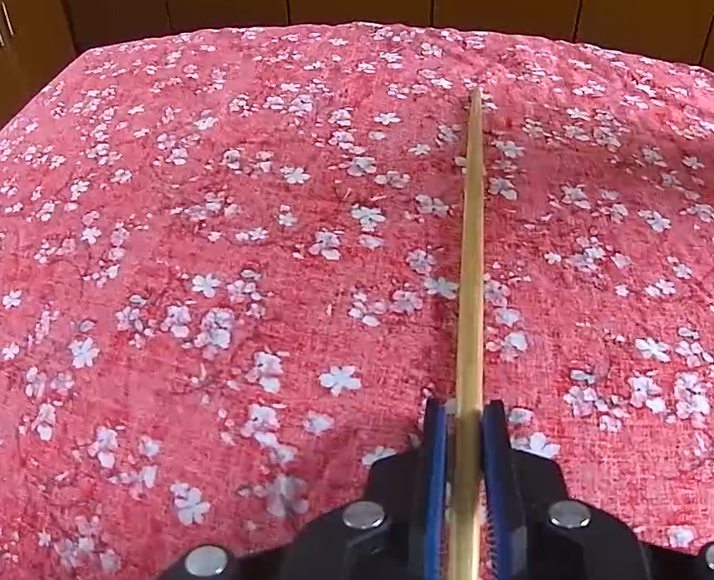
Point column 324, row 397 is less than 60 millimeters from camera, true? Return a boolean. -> False
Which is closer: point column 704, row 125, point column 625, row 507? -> Point column 625, row 507
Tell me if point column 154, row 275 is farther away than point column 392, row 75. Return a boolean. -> False
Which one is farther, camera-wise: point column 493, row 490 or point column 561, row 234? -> Point column 561, row 234
